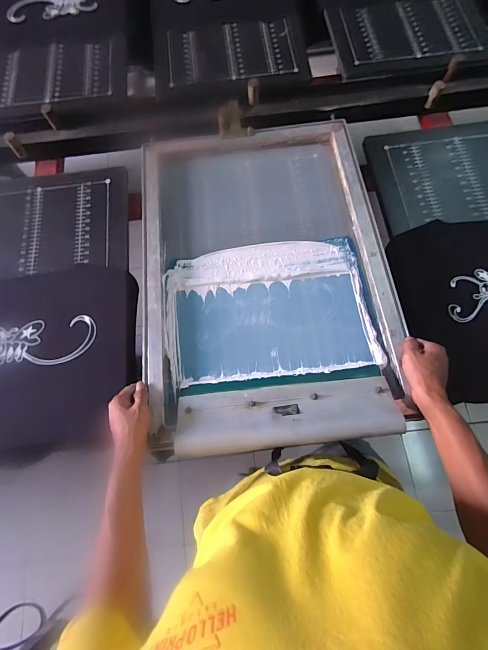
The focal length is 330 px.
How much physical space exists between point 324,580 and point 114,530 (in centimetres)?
29.5

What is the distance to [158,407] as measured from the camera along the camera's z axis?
55.2cm

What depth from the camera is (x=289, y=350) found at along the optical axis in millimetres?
603

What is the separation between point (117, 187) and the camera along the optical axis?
753 millimetres

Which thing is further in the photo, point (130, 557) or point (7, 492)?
point (7, 492)

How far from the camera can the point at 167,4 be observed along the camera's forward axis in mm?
927

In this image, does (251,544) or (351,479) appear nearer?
(251,544)

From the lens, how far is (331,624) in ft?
0.70

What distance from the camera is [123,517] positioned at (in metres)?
0.44

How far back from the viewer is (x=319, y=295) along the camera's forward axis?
2.096 feet

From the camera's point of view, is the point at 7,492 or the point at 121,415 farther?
the point at 7,492

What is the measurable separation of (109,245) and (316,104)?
0.58m

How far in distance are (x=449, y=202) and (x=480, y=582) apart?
71.0 centimetres

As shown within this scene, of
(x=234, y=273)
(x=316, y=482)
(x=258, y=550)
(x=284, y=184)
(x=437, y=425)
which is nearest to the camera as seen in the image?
(x=258, y=550)

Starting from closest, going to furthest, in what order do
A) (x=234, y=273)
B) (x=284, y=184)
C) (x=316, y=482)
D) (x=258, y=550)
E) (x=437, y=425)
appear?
1. (x=258, y=550)
2. (x=316, y=482)
3. (x=437, y=425)
4. (x=234, y=273)
5. (x=284, y=184)

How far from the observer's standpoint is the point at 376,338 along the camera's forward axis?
600mm

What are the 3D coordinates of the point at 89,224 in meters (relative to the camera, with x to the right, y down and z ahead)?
(-0.338, -0.221, 0.728)

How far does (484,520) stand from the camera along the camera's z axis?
1.321ft

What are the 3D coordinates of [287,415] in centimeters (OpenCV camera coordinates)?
(6.9, 14.2, 52.3)

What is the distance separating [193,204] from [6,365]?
49.0 centimetres

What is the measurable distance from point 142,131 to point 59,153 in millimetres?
209

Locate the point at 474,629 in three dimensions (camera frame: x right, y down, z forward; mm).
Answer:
(137, 181, 198)

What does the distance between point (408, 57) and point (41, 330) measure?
3.469ft
